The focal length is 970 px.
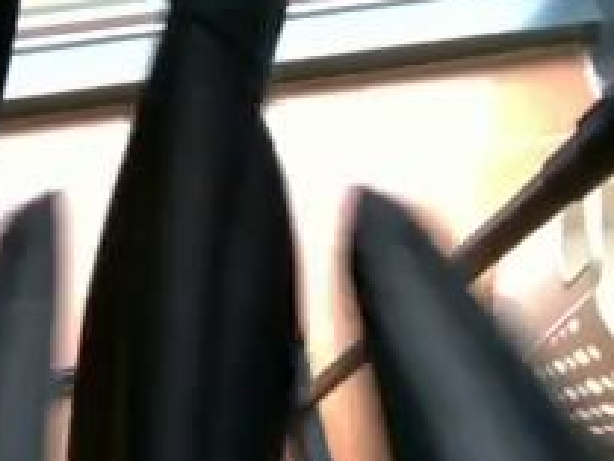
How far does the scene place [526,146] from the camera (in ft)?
4.729

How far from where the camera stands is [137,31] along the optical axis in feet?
4.392

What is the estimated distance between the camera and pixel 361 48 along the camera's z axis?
137.5 cm

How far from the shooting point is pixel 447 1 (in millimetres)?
1428

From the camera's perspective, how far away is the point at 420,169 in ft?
4.581

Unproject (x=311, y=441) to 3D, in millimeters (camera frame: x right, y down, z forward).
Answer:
(2, 255, 1173)

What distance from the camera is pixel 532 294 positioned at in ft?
3.764

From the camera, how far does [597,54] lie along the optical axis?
148.6 centimetres

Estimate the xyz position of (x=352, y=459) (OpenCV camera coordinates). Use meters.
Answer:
(0.052, 0.284, 1.211)

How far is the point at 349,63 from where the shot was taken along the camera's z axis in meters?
1.404

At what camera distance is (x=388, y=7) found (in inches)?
55.38

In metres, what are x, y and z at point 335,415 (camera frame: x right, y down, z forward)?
(0.031, 0.232, 1.225)

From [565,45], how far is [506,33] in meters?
0.109
